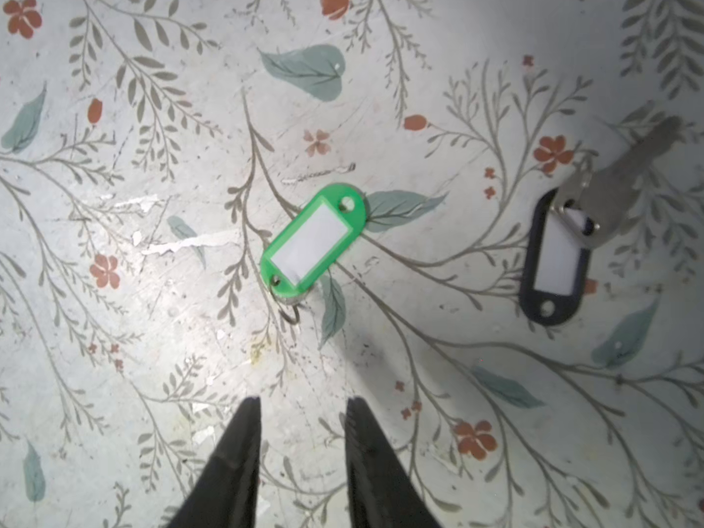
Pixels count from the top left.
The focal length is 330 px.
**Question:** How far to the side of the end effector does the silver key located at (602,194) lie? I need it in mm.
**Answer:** right by 107

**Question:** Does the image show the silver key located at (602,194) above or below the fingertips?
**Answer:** above

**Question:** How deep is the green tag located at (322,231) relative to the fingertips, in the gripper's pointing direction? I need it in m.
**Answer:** 0.053

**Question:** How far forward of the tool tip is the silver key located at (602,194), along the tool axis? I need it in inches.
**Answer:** 1.9

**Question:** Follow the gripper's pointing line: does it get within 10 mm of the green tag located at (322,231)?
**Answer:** no

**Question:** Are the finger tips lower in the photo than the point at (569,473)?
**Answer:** no

